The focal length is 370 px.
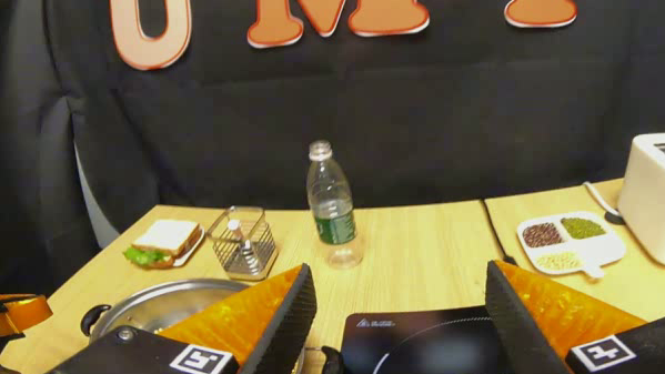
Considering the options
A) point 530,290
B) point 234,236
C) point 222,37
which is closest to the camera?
point 530,290

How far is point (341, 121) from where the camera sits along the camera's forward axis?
0.710 metres

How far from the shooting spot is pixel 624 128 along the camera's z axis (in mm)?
587

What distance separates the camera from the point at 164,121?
0.757 metres

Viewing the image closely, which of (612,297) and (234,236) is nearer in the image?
(612,297)

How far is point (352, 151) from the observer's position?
0.740 metres

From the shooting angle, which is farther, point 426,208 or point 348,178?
point 348,178

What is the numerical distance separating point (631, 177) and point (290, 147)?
659 millimetres

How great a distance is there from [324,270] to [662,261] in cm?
51.3

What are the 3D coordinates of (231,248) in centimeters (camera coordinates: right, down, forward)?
(-17.3, 12.3, 58.7)

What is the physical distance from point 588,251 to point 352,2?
2.073 ft

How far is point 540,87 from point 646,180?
0.321 m

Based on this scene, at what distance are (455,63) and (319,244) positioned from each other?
0.461 metres

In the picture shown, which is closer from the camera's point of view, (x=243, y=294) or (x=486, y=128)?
(x=243, y=294)

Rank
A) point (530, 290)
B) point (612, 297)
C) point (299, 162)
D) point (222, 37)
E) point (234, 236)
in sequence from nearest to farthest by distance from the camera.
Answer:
point (530, 290) < point (612, 297) < point (234, 236) < point (222, 37) < point (299, 162)

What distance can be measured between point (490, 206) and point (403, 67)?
0.345 m

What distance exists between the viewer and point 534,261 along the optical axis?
44.4 cm

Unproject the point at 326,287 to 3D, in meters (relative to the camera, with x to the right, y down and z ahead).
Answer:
(-0.013, 0.176, 0.526)

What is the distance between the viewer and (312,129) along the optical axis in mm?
729

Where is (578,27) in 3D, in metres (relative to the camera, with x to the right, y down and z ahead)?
(0.479, -0.336, 0.506)

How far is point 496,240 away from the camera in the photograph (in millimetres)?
534

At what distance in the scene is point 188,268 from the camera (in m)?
0.594

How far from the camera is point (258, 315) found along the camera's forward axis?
0.120 metres
